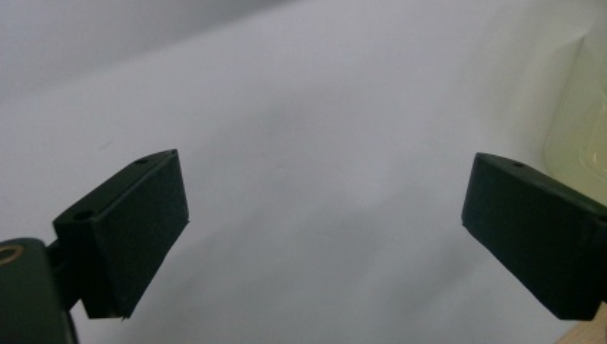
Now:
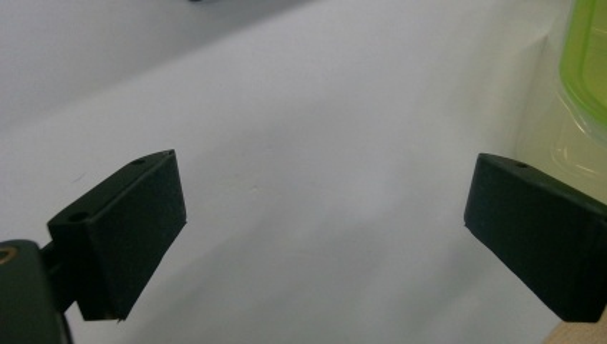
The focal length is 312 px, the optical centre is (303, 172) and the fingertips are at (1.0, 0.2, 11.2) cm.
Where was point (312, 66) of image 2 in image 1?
[341, 51]
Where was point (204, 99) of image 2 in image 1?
[228, 76]
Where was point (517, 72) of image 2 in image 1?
[551, 72]
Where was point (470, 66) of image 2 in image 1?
[501, 64]
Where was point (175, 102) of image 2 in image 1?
[199, 78]
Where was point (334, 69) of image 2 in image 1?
[362, 56]
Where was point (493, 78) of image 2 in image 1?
[525, 77]
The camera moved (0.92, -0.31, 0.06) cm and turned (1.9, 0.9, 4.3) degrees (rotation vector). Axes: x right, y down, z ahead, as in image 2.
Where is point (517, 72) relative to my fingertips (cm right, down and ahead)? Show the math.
Same point in image 1: (551, 72)
Lens distortion: small
Corrected for the turn = (551, 72) rotated by (-1.9, -0.9, -4.3) degrees = (533, 67)
Shift in x = 533 − 517 = 16 px
Pixels from centre = 533 − 303 = 230 px
Depth = (focal length × move right − pixels from centre × move ahead) / shift = (312 × 0.92 − 230 × 0.06) / 16 = (287.04 − 13.8) / 16 = 273.24 / 16 = 17.1 cm
Right of the camera ≈ 11.9 cm
Down from the camera ≈ -5.5 cm
From the fingertips = (right, down, depth) − fingertips = (11.9, -5.5, 17.1) − (1.0, 0.2, 11.2) = (10.9, -5.7, 5.9) cm
Is that point where the fingertips would close? no
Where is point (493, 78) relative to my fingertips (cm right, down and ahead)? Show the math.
Same point in image 1: (525, 77)
Lens distortion: small
Corrected for the turn = (525, 77) rotated by (-1.9, -0.9, -4.3) degrees = (508, 73)
Shift in x = 508 − 493 = 15 px
Pixels from centre = 508 − 303 = 205 px
Depth = (focal length × move right − pixels from centre × move ahead) / shift = (312 × 0.92 − 205 × 0.06) / 15 = (287.04 − 12.3) / 15 = 274.74 / 15 = 18.3 cm
Right of the camera = (x − centre x) × depth / focal length = (493 − 303) × 18.3 / 312 = 11.1 cm
Down from the camera = (y − centre y) × depth / focal length = (78 − 172) × 18.3 / 312 = -5.5 cm
From the fingertips = (right, down, depth) − fingertips = (11.1, -5.5, 18.3) − (1.0, 0.2, 11.2) = (10.1, -5.7, 7.1) cm
Is that point where the fingertips would close? no
